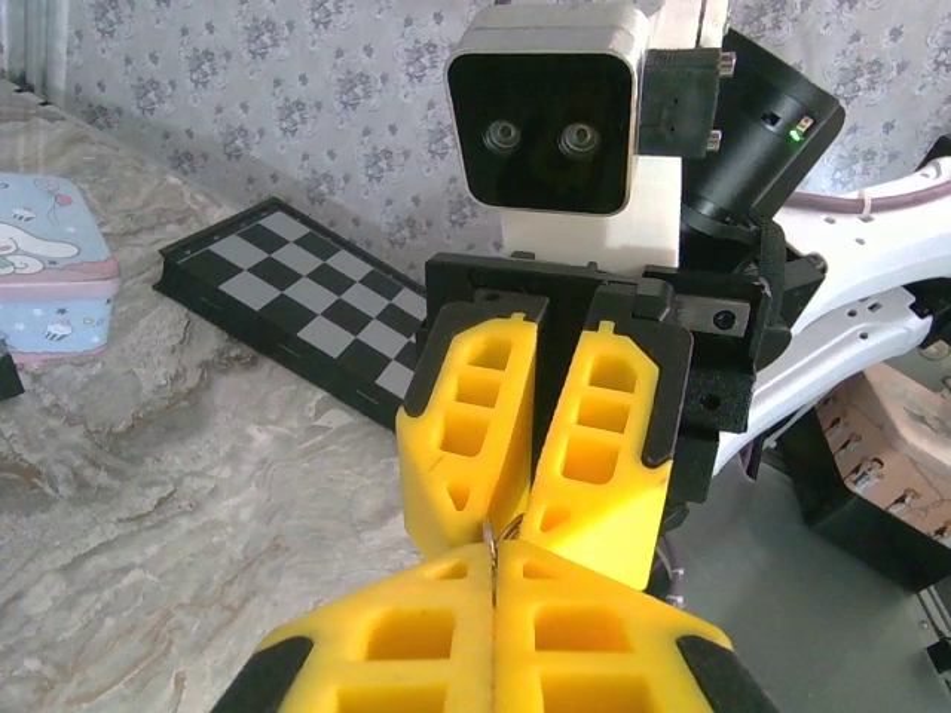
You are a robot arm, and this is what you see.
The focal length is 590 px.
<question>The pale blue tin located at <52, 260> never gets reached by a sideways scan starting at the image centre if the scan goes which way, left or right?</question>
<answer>Right</answer>
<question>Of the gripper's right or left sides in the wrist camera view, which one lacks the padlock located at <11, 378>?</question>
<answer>Right</answer>
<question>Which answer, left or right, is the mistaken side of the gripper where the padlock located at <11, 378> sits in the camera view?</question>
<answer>Right</answer>
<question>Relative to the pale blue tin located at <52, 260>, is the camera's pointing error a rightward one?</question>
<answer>Yes</answer>
